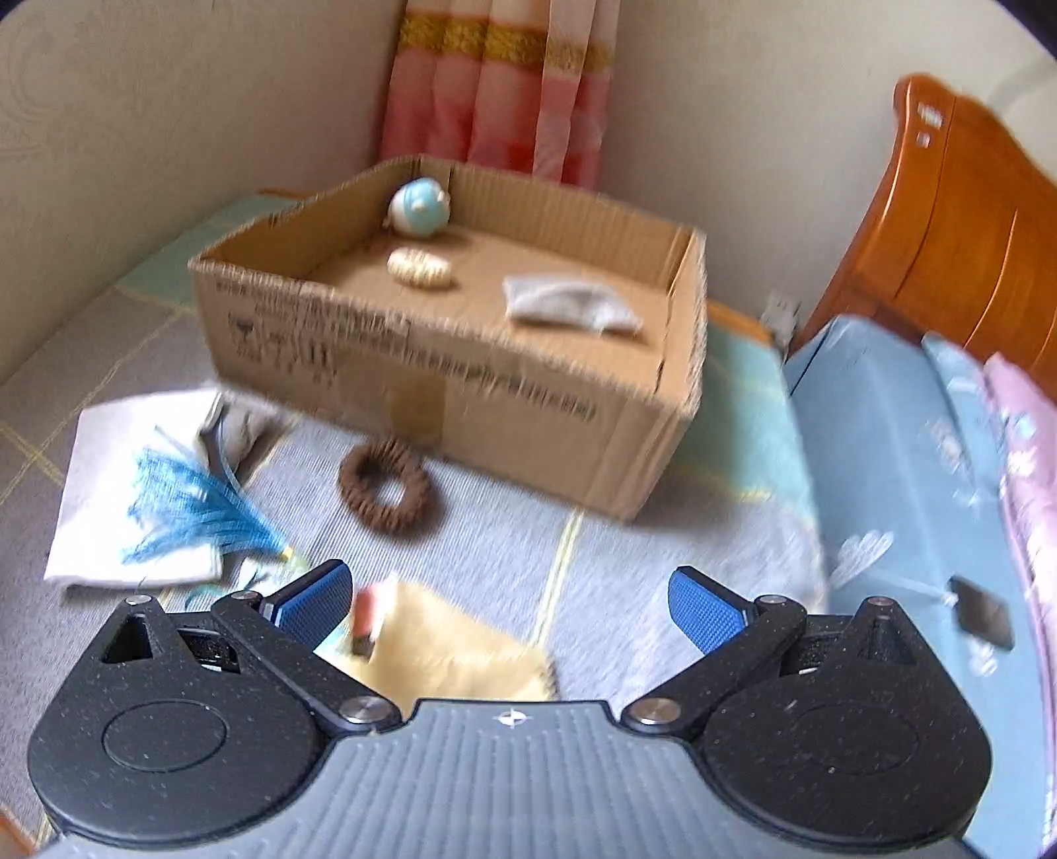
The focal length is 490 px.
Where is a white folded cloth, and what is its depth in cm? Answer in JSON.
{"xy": [119, 476], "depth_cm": 18.2}
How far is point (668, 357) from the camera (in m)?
0.285
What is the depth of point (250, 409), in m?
0.226
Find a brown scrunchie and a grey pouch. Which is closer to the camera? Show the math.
Brown scrunchie: pixel (385, 485), depth: about 22.9 cm
Grey pouch: pixel (567, 304), depth: about 30.1 cm
Compare the depths: 22.9 < 30.1
Closer to the camera: brown scrunchie
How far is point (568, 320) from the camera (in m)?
0.305
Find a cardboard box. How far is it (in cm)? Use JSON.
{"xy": [462, 390], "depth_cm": 20.4}
